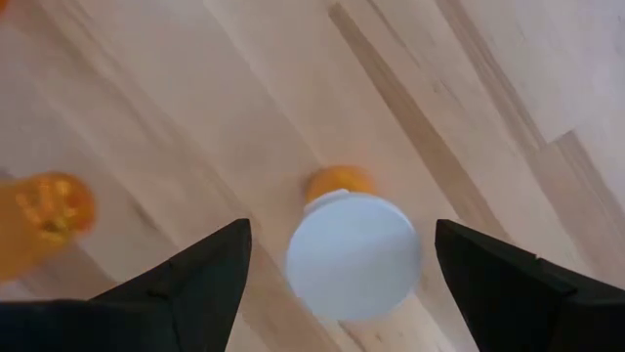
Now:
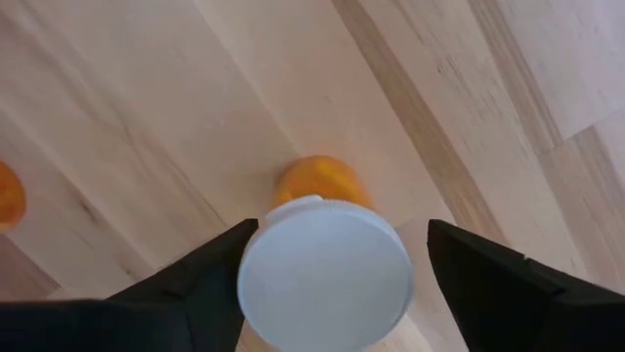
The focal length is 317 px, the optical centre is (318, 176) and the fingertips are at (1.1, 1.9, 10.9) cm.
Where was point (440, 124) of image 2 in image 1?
[440, 135]
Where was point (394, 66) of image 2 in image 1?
[397, 88]
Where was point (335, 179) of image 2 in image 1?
[355, 184]
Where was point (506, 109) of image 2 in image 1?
[494, 119]
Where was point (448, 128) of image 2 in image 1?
[447, 138]
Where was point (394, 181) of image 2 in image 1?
[403, 184]
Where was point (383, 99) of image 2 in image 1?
[389, 114]
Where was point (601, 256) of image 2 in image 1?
[594, 250]
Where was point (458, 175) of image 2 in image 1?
[458, 177]
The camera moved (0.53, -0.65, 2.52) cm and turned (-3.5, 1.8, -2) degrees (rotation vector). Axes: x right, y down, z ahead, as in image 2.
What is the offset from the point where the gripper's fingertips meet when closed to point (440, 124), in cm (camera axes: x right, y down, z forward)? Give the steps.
In image 1: (440, 135)
Lens distortion: small
With the camera's turn undone = (440, 135) rotated by (3.5, -1.8, 2) degrees = (431, 120)
Shift in x = 431 - 440 = -9 px, too small to triangulate
Depth: about 13.3 cm
Right of the camera = (x - centre x) * depth / focal length = (440 - 318) * 13.3 / 317 = 5.1 cm
Down from the camera = (y - centre y) * depth / focal length = (124 - 176) * 13.3 / 317 = -2.2 cm
Offset = (right, down, depth) - fingertips = (5.1, -2.2, 13.3) - (1.1, 1.9, 10.9) = (4.0, -4.1, 2.4) cm
Between the fingers? no
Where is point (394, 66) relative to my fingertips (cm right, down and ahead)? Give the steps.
In image 1: (397, 88)
Lens distortion: small
With the camera's turn undone = (397, 88) rotated by (3.5, -1.8, 2) degrees = (391, 70)
Shift in y = 70 - 66 = 4 px, too small to triangulate
Depth: about 12.5 cm
Right of the camera = (x - centre x) * depth / focal length = (394 - 318) * 12.5 / 317 = 3.0 cm
Down from the camera = (y - centre y) * depth / focal length = (66 - 176) * 12.5 / 317 = -4.3 cm
Offset = (right, down, depth) - fingertips = (3.0, -4.3, 12.5) - (1.1, 1.9, 10.9) = (1.9, -6.2, 1.6) cm
Between the fingers? no
